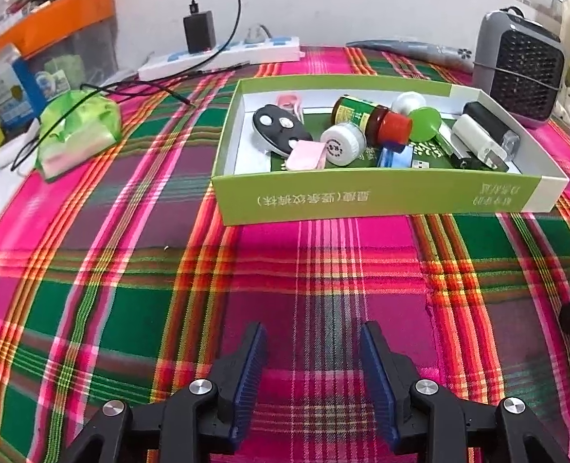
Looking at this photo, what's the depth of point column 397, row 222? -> 16.4 cm
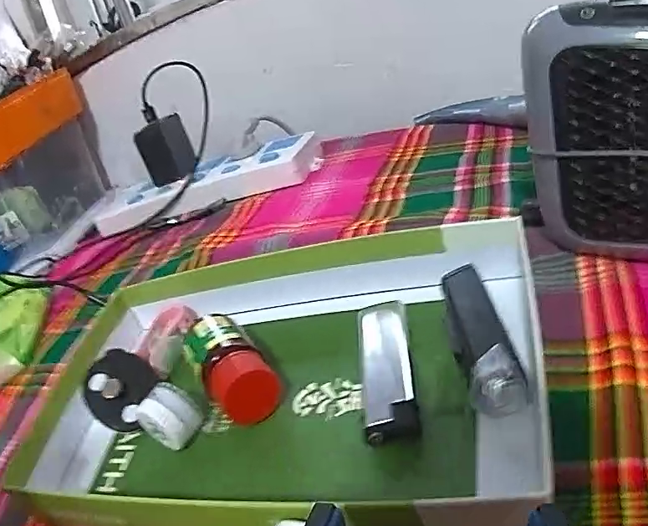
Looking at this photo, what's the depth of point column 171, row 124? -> 50.2 cm
